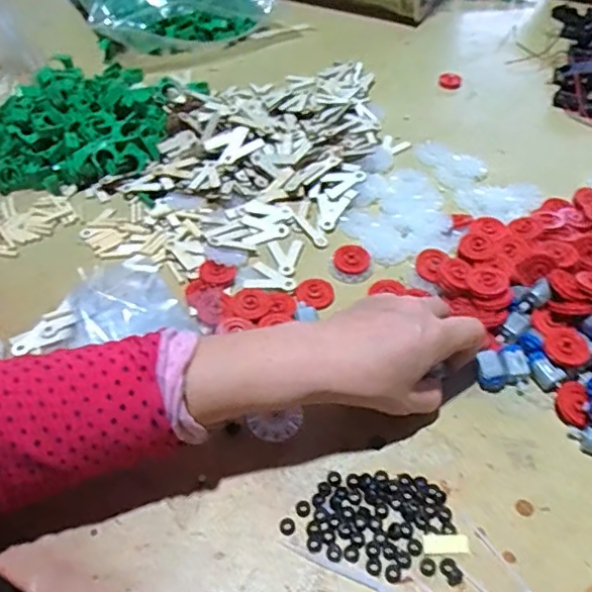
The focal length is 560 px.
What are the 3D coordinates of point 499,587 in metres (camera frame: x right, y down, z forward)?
(0.121, 0.173, 0.334)

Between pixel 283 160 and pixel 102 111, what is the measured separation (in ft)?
0.636

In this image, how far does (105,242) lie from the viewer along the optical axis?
0.524m

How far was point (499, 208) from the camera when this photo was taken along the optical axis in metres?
0.550

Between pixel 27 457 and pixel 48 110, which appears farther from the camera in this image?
pixel 48 110

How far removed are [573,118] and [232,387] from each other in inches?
21.93

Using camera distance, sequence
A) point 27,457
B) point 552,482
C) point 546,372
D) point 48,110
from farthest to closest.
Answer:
1. point 48,110
2. point 546,372
3. point 552,482
4. point 27,457

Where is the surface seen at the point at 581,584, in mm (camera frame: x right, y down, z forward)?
(171, 172, 336)

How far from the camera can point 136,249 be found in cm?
51.8

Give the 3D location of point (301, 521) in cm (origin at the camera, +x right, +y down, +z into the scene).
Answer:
(0.4, 14.4, 35.9)

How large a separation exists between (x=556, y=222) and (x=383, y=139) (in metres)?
0.210

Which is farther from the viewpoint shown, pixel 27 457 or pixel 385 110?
pixel 385 110

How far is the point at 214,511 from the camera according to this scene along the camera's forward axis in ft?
1.197

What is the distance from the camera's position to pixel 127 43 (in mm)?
734

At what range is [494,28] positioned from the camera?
2.644 ft

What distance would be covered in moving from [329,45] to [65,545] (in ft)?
2.229

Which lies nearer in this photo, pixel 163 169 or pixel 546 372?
pixel 546 372

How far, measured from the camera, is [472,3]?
2.845 ft

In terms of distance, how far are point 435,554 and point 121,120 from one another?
48.9cm

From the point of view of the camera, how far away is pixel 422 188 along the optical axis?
22.40 inches

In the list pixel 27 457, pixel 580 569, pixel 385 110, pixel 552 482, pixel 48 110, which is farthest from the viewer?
pixel 385 110

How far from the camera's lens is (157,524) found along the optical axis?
1.175 ft

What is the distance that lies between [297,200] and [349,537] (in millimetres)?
324
